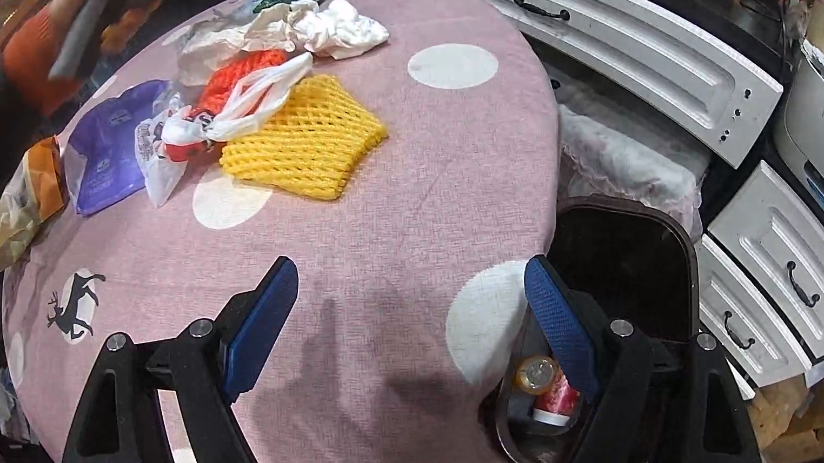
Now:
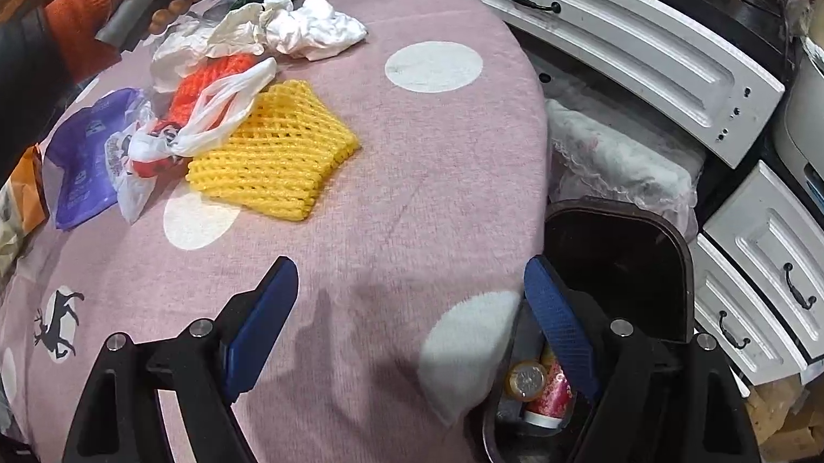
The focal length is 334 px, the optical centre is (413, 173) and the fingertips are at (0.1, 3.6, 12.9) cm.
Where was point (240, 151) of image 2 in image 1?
[275, 136]
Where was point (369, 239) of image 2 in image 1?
[398, 215]
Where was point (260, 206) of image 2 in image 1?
[294, 186]
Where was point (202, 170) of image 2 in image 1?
[237, 154]
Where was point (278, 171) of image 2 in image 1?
[313, 154]
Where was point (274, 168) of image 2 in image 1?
[308, 151]
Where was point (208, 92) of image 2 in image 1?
[245, 82]
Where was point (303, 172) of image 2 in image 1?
[336, 154]
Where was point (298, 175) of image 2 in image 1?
[331, 157]
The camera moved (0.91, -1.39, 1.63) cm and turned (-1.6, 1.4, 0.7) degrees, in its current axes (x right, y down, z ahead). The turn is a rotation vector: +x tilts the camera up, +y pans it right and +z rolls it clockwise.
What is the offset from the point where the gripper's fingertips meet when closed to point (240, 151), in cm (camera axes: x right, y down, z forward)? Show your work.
In image 1: (275, 136)
Lens distortion: too large to triangulate
Estimated depth ≈ 17.2 cm
Right of the camera ≈ -9.9 cm
Down from the camera ≈ -1.3 cm
From the fingertips = (right, down, depth) − fingertips = (-9.9, -1.3, 17.2) − (0.1, 3.6, 12.9) = (-10.0, -4.9, 4.3) cm
Is that point where the fingertips would close? no
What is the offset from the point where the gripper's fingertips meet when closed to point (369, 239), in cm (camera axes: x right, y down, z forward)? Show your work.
In image 1: (398, 215)
Lens distortion: small
With the camera's turn undone = (398, 215) rotated by (1.6, -1.4, -0.7) degrees = (390, 206)
Shift in y = 206 − 239 = -33 px
Pixels from centre = 206 − 173 = 33 px
Depth = (focal length × move down − pixels from centre × move ahead) / shift = (334 × (-1.39) − 33 × 1.63) / (-33) = (-464.26 − 53.79) / (-33) = -518.05 / (-33) = 15.7 cm
Right of the camera = (x − centre x) × depth / focal length = (369 − 413) × 15.7 / 334 = -2.1 cm
Down from the camera = (y − centre y) × depth / focal length = (239 − 173) × 15.7 / 334 = 3.1 cm
From the fingertips = (right, down, depth) − fingertips = (-2.1, 3.1, 15.7) − (0.1, 3.6, 12.9) = (-2.2, -0.5, 2.8) cm
Is that point where the fingertips would close? no
